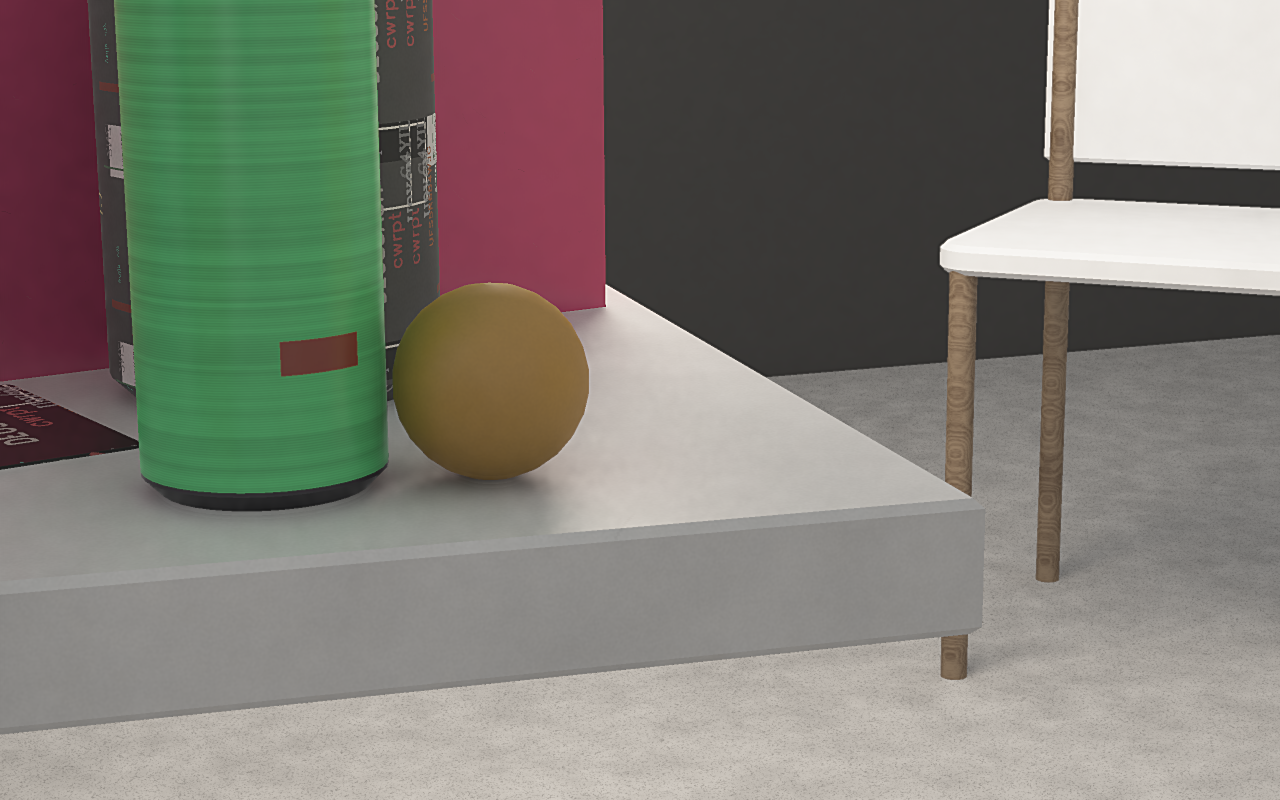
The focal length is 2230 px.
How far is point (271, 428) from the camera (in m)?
0.455
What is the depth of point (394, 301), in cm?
55.4
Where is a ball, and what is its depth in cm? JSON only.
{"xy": [490, 381], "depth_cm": 46.3}
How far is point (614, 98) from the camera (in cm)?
366.6
